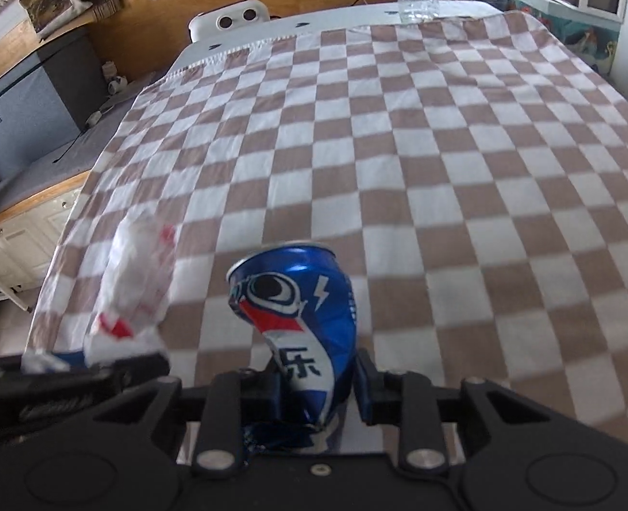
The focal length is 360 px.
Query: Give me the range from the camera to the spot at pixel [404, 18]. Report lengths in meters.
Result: 0.474
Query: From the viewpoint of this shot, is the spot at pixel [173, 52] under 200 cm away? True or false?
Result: true
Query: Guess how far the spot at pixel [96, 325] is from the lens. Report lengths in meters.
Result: 0.195
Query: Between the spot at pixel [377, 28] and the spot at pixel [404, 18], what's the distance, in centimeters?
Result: 7.3
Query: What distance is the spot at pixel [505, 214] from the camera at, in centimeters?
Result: 23.4
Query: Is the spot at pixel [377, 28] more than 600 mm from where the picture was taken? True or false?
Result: false
